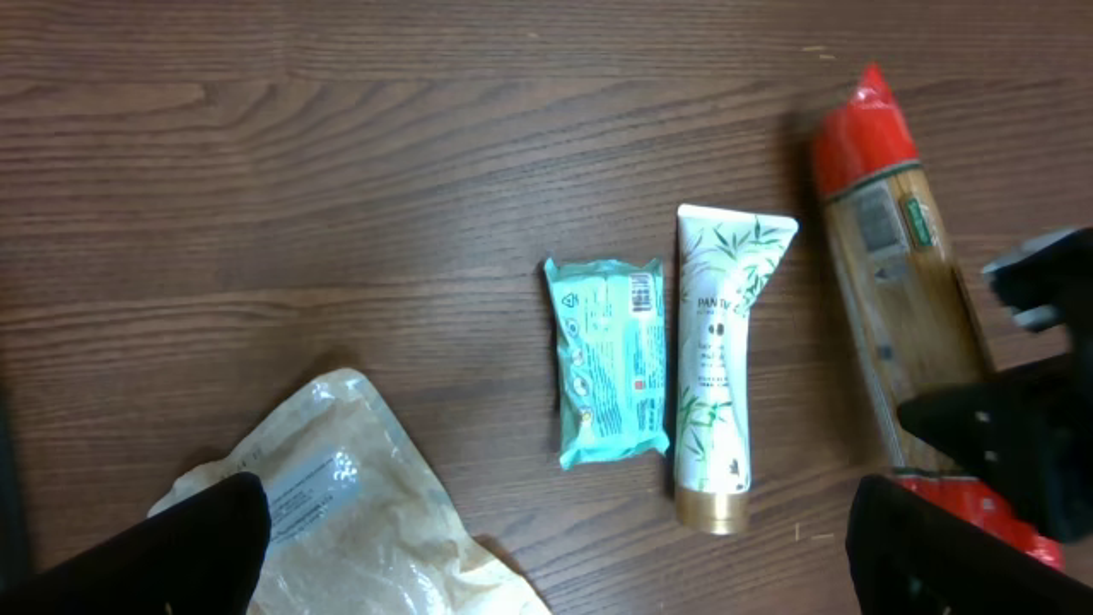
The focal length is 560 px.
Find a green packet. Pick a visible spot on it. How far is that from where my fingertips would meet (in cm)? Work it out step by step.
Where the fingertips would meet: at (544, 505), depth ≈ 9.5 cm
Green packet: at (605, 291), depth ≈ 34.6 cm
Forward = object depth - fingertip depth = 34.6 - 9.5 = 25.1 cm
Right of the fingertips ≈ 3.5 cm
Down from the fingertips ≈ -4.5 cm
Distance = sqrt(forward^2 + right^2 + down^2) = sqrt(25.1^2 + 3.5^2 + (-4.5)^2) = 25.7 cm
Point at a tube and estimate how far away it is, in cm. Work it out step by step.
Pixel: (735, 241)
Edge pixels: (699, 530), (738, 213)
Size in pixels = sqrt((738 - 699)^2 + (530 - 213)^2) = 319 px
True size ≈ 20.8 cm
Depth = focal length * true size / size in pixels = 560 * 20.8 / 319 = 36.5 cm
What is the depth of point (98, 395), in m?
0.31
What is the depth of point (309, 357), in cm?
33.6
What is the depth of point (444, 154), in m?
0.35
